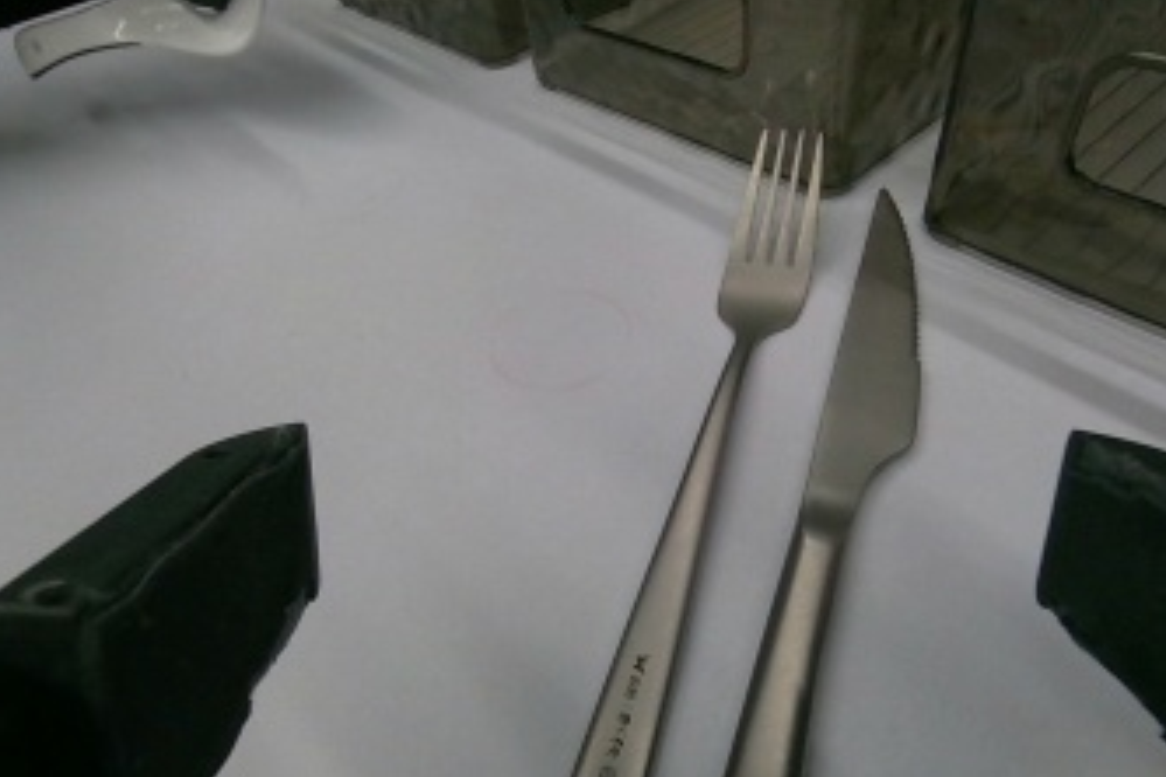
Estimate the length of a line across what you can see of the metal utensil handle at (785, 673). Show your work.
Physical size ~ 1.0 cm
Opposite edges: (756, 666), (814, 680)
Size in pixels = sqrt((814 - 756)**2 + (680 - 666)**2) = 60 px
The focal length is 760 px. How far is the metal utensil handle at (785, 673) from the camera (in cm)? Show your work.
Depth = focal length * physical size / size in pixels = 760 * 1.0 / 60 = 12.7 cm
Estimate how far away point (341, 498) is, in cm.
18.3
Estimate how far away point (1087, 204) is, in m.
0.183
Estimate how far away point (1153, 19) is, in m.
0.151
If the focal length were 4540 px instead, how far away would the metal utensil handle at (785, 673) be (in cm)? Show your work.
Depth = focal length * physical size / size in pixels = 4540 * 1.0 / 60 = 75.7 cm
